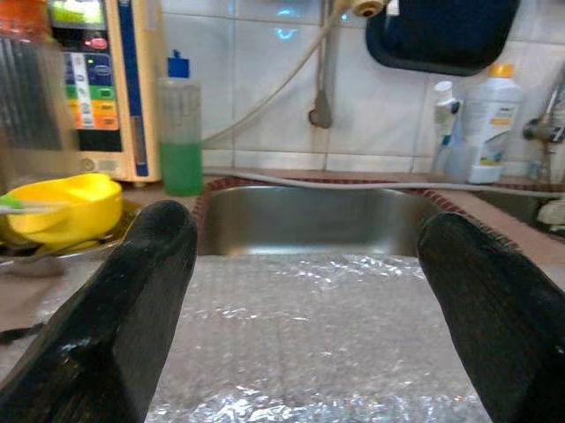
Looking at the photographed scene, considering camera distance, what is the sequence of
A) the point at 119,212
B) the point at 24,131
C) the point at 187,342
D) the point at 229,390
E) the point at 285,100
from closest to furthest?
the point at 229,390
the point at 187,342
the point at 119,212
the point at 24,131
the point at 285,100

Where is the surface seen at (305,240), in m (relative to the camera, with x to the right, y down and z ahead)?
(0.044, 0.059, 0.691)

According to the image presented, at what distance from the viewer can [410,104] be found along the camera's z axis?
0.709m

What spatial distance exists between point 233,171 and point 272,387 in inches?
20.45

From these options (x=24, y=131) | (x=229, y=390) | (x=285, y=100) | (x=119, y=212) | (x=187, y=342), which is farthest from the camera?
(x=285, y=100)

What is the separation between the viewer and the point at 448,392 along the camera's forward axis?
0.696ft

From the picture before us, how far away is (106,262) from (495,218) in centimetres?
58.2

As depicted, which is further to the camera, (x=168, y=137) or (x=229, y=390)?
(x=168, y=137)

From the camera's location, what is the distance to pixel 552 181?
2.387ft

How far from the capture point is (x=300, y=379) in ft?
0.693

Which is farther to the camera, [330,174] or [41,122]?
[330,174]

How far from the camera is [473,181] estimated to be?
69.7 centimetres

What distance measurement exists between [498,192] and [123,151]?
66.7 cm

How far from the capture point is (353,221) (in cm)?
68.7

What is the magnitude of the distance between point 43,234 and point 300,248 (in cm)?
44.7

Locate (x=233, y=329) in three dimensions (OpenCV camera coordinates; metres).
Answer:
(-0.035, 0.083, 0.246)

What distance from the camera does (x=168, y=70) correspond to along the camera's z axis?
1.614ft

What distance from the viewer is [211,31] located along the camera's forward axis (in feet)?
2.058

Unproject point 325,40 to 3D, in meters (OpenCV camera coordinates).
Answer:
(0.075, -0.304, 0.630)

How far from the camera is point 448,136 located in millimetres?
638

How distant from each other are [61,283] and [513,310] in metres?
0.324

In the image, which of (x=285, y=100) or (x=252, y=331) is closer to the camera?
(x=252, y=331)

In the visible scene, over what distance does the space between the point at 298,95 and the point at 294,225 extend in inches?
9.82
